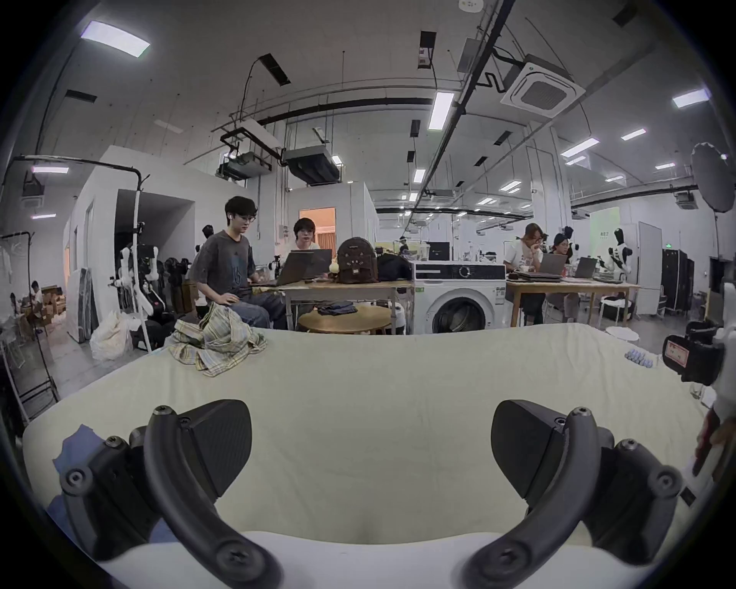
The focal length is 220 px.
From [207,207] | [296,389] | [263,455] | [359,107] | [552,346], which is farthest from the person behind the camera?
[359,107]

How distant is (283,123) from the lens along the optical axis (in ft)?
14.726

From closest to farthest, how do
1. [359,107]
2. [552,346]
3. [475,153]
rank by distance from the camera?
[552,346], [359,107], [475,153]

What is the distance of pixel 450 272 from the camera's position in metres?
1.188

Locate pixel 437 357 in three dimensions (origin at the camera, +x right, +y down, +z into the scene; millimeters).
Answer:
(217, 195, 642)

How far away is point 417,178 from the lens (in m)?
6.229

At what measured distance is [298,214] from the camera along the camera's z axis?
19.356 feet

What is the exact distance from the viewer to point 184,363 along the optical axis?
0.509 meters

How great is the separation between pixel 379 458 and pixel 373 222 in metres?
7.238

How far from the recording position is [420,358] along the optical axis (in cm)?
64.5

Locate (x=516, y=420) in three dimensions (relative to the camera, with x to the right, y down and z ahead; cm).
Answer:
(6.3, 5.3, 6.9)

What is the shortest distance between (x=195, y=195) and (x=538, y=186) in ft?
28.909

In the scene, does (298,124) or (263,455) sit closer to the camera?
(263,455)

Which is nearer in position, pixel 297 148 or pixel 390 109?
pixel 390 109

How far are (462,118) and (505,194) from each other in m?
3.252

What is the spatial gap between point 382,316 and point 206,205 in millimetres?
4792

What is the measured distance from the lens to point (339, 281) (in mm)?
1271

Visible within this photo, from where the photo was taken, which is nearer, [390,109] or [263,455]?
[263,455]

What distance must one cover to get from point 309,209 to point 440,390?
6358mm

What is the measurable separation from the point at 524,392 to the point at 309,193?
6.624m

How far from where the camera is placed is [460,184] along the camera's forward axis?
724.2cm

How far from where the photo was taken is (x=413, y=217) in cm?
751.8

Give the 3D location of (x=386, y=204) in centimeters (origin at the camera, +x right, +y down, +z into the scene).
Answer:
(67.4, -331.4, 752.9)
